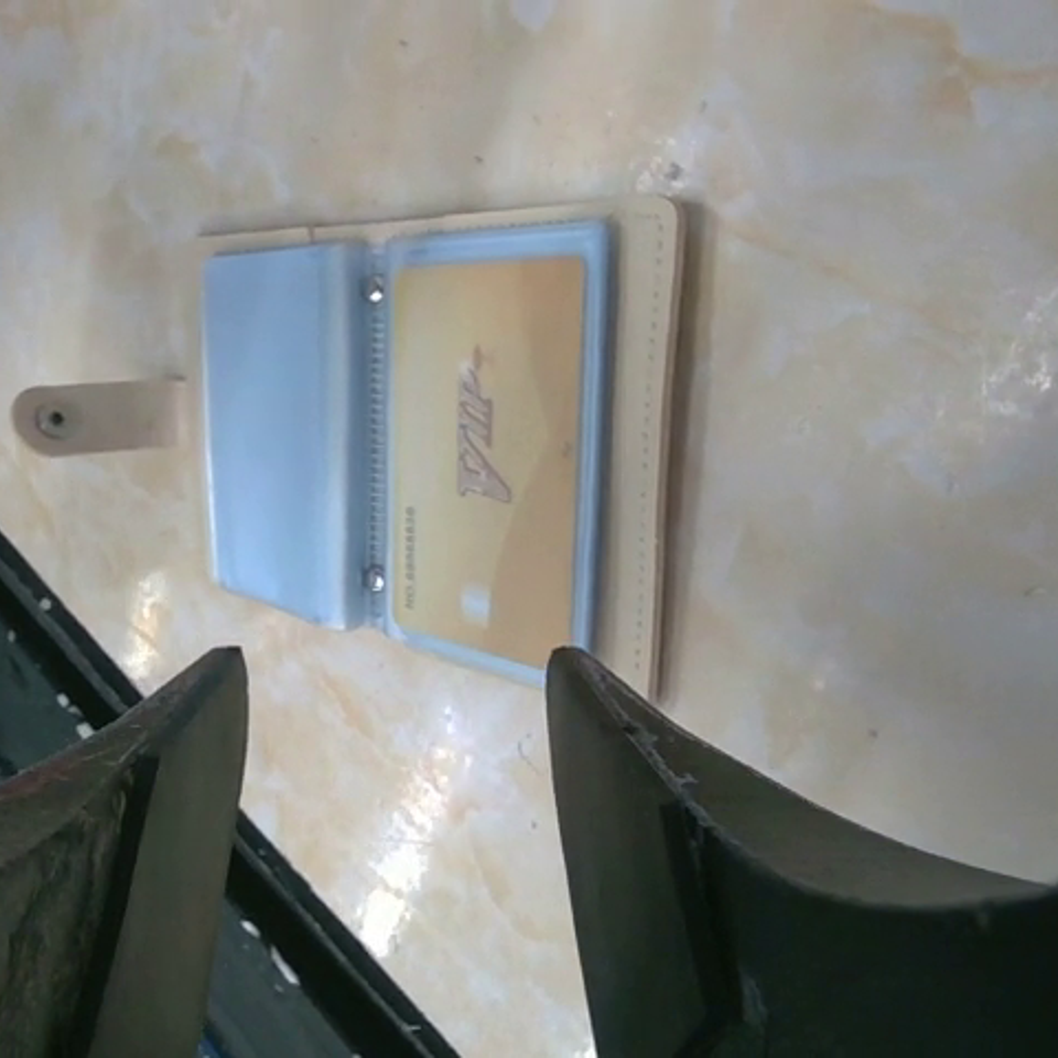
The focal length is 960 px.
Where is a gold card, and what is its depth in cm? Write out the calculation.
Pixel: (481, 314)
Edges: (486, 261), (486, 651)
Span in the image = 651 - 261 = 390 px
Physical span ≈ 8.5 cm
Distance from the camera = focal length × physical span / span in the image = 960 × 8.5 / 390 = 20.9 cm
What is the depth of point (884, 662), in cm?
16.8
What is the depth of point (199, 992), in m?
0.117
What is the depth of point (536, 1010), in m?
0.236
